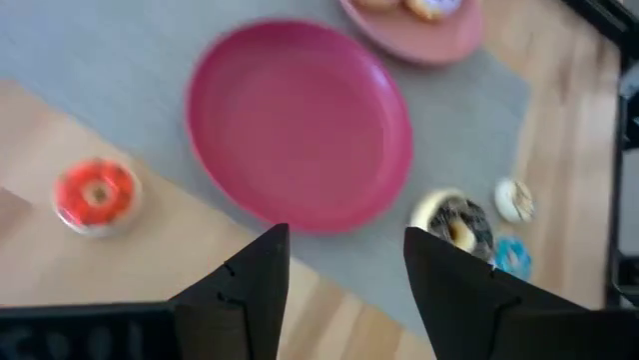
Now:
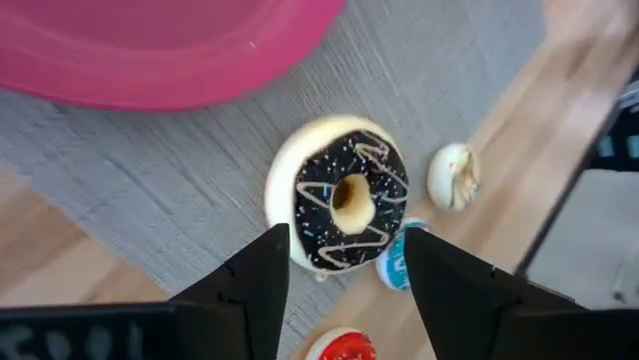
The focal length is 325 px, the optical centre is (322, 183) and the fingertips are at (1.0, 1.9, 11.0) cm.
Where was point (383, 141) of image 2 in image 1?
[461, 197]
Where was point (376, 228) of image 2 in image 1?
[481, 246]
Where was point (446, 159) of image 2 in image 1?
[502, 191]
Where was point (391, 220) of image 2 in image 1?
[487, 241]
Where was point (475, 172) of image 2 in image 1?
[526, 193]
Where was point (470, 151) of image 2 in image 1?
[516, 182]
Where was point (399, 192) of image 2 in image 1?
[484, 223]
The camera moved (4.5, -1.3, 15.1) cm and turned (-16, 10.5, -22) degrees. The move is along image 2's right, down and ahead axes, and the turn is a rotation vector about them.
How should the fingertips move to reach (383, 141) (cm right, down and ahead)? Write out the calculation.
In image 1: (461, 197)
Lens distortion: small, but there's too little parallax to triangulate reliably
Depth by eye ~ 17.3 cm
Right of the camera = (x - centre x) * depth / focal length = (383 - 322) * 17.3 / 325 = 3.2 cm
Down from the camera = (y - centre y) * depth / focal length = (141 - 183) * 17.3 / 325 = -2.2 cm
From the fingertips = (right, down, depth) - fingertips = (3.2, -2.2, 17.3) - (1.0, 1.9, 11.0) = (2.2, -4.1, 6.3) cm
If I closed now, would that point be between the fingertips? no
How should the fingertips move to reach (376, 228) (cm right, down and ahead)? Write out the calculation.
In image 1: (481, 246)
Lens distortion: small
With the camera's turn undone = (481, 246) rotated by (16, -10.5, 22) degrees = (395, 194)
Parallax in y = 194 - 228 = -34 px
Pixels from centre = 194 - 183 = 11 px
Depth = (focal length * move down - pixels from centre * move ahead) / parallax = (325 * (-1.3) - 11 * 15.1) / (-34) = (-422.5 - 166.1) / (-34) = -588.6 / (-34) = 17.3 cm
Right of the camera = (x - centre x) * depth / focal length = (376 - 322) * 17.3 / 325 = 2.9 cm
Down from the camera = (y - centre y) * depth / focal length = (228 - 183) * 17.3 / 325 = 2.4 cm
From the fingertips = (right, down, depth) - fingertips = (2.9, 2.4, 17.3) - (1.0, 1.9, 11.0) = (1.9, 0.5, 6.3) cm
If I closed now, would that point be between the fingertips? no
